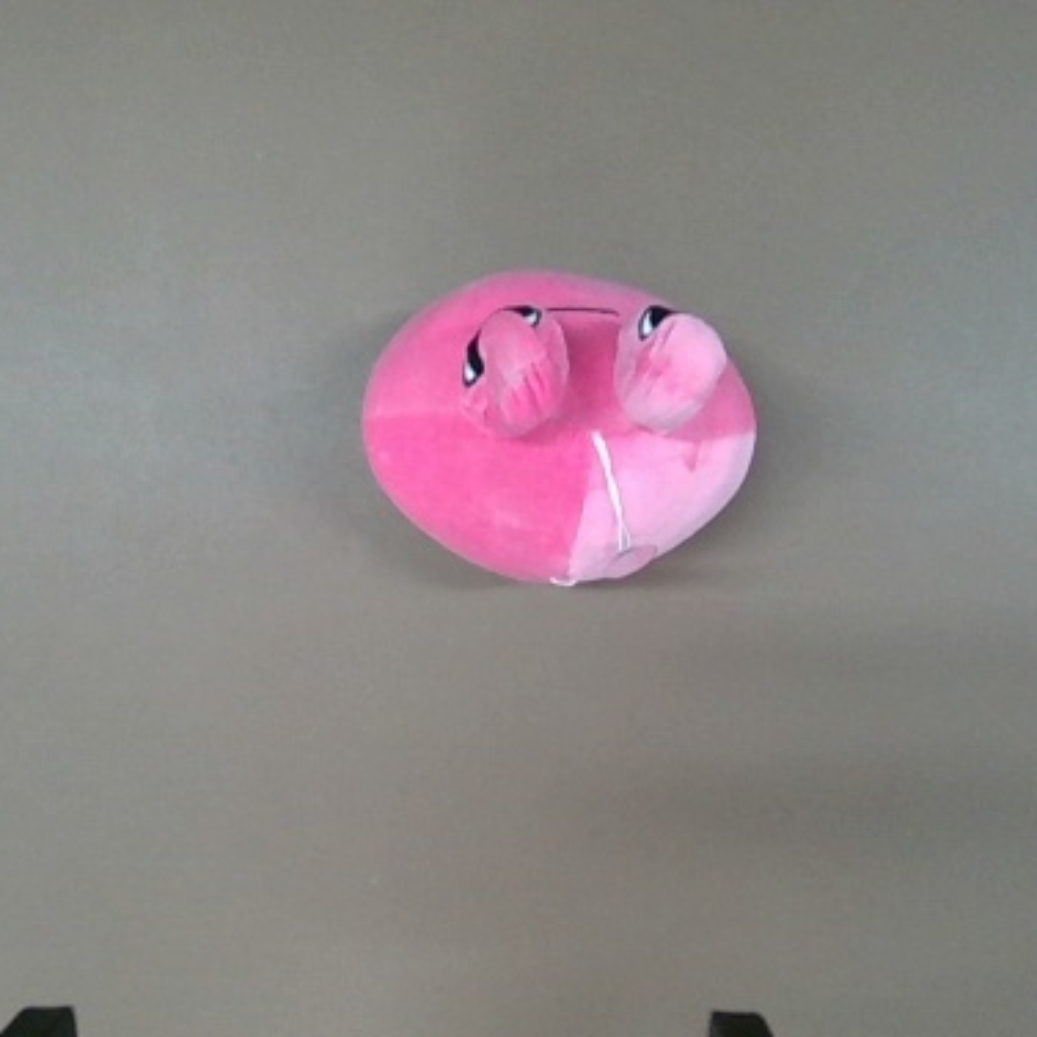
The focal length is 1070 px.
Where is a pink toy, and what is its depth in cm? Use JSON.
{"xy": [557, 419], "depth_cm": 46.4}
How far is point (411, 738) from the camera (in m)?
0.629
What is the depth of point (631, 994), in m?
0.649
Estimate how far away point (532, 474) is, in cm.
48.0
